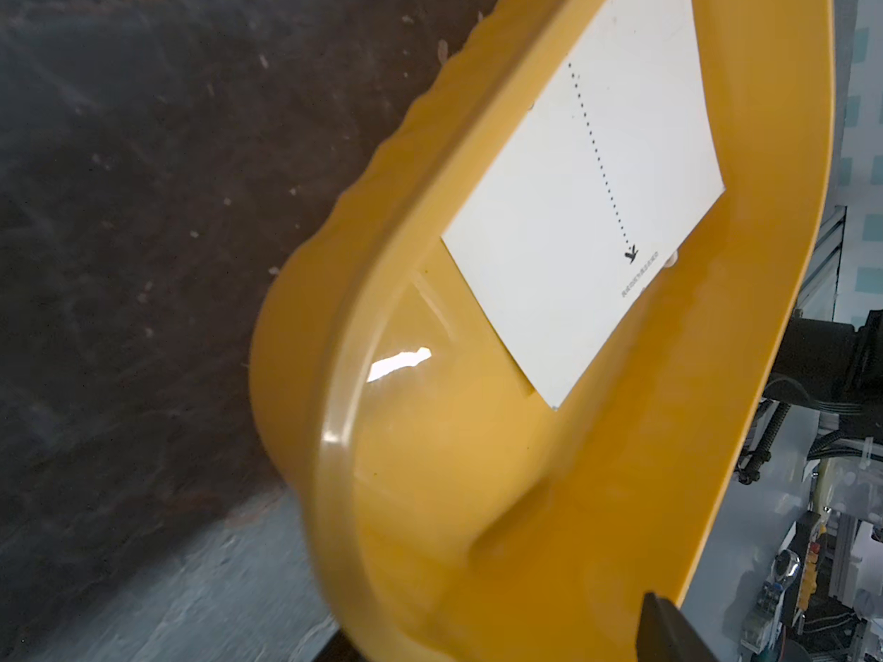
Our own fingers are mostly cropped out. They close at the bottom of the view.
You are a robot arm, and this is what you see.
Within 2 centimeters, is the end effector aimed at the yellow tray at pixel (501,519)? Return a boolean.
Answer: False
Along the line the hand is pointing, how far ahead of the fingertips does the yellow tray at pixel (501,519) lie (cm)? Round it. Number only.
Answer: 7
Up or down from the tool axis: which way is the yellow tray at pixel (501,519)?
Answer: down
